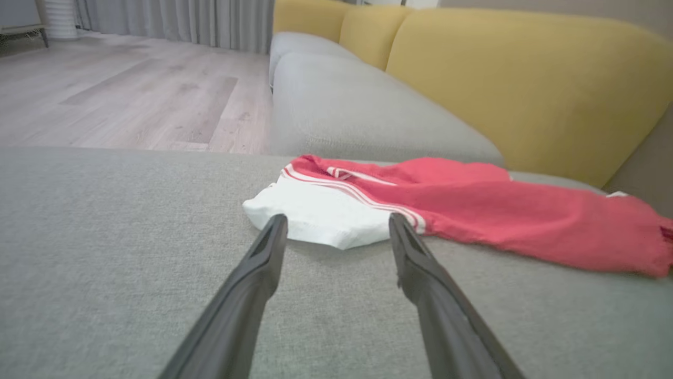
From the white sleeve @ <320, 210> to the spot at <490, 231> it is 15.8 centimeters.
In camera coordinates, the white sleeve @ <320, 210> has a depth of 20.8 centimeters.
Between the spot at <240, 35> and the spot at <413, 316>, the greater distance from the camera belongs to the spot at <240, 35>.
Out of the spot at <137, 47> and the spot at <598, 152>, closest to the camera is the spot at <598, 152>.
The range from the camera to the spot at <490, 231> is 23.5 centimeters.
